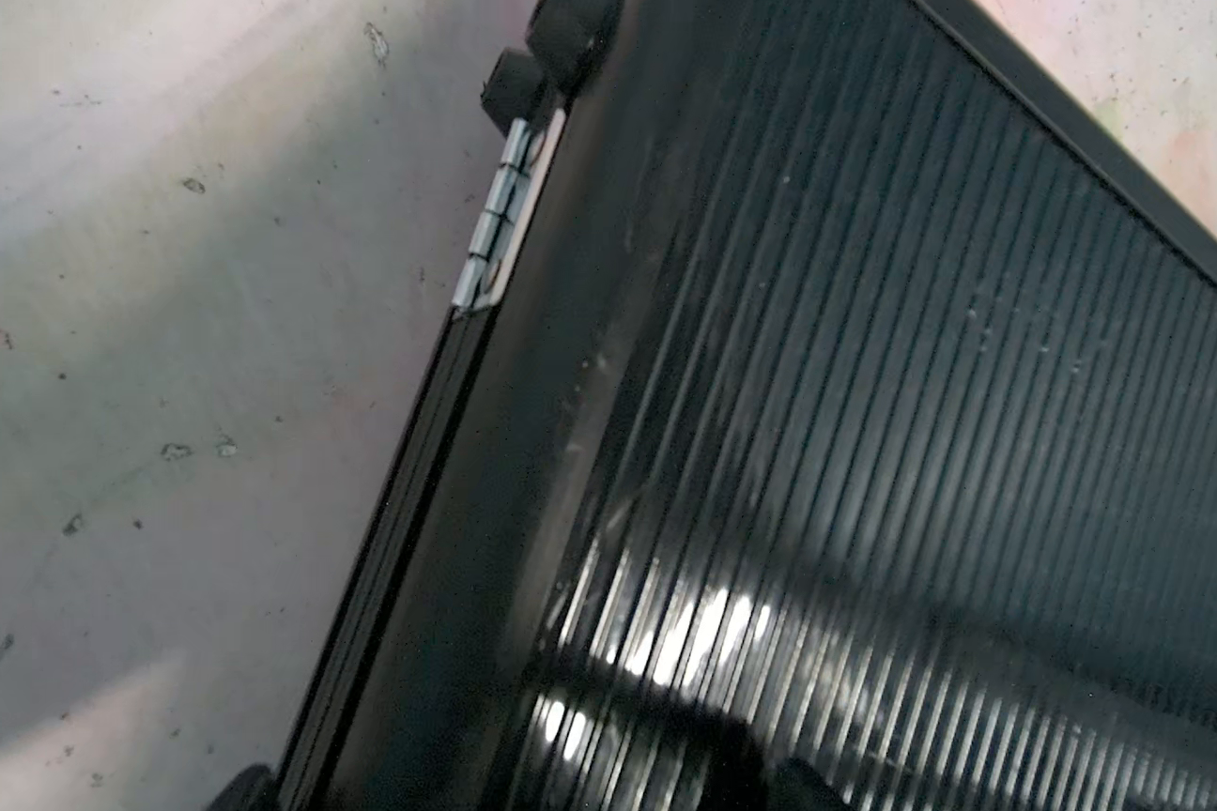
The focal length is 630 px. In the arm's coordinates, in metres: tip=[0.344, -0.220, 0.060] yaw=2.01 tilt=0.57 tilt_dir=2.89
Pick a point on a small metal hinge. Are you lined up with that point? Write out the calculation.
Small metal hinge: at (500, 211)
Spot straight below the gripper: (532, 747)
Error right in the image ≈ -0.001 m
Error up in the image ≈ 0.077 m
Image right, in the arm's axes = (cos(yaw), sin(yaw)) = (cos(2.01), sin(2.01)) = (-0.425, 0.905)
Image up, in the arm's axes = (-sin(yaw), cos(yaw)) = (-0.905, -0.425)
Move = error right × image right + error up × image up = -0.001 × (-0.425, 0.905) + 0.077 × (-0.905, -0.425) = (-0.069, -0.034) m
Target = tip + move = (0.344, -0.220) + (-0.069, -0.034) = (0.275, -0.254) m
Distance to move = √((-0.069)² + (-0.034)²) = 0.077 m
Lined up (within 0.02 m)? 0.077 ≥ 0.02, so no
